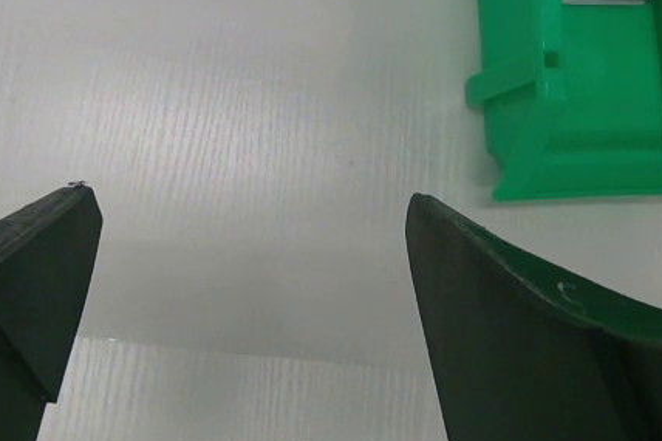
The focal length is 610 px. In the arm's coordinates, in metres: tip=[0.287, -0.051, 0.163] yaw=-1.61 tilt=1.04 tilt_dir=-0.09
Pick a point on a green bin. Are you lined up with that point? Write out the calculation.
Green bin: at (607, 101)
Spot straight below the gripper: (238, 210)
Gap right in the picture ≈ 0.193 m
Gap up in the picture ≈ 0.059 m
Picture right, in the arm's axes = (cos(yaw), sin(yaw)) = (cos(-1.61), sin(-1.61)) = (-0.039, -0.999)
Picture up, in the arm's axes = (-sin(yaw), cos(yaw)) = (0.999, -0.039)
Move = gap right · picture right + gap up · picture up = 0.193 · (-0.039, -0.999) + 0.059 · (0.999, -0.039) = (0.051, -0.195) m
New position = tip + move = (0.287, -0.051) + (0.051, -0.195) = (0.338, -0.246) m
Length of the move = √(0.051² + (-0.195)²) = 0.202 m
Lined up (within 0.02 m)? 0.202 ≥ 0.02, so no
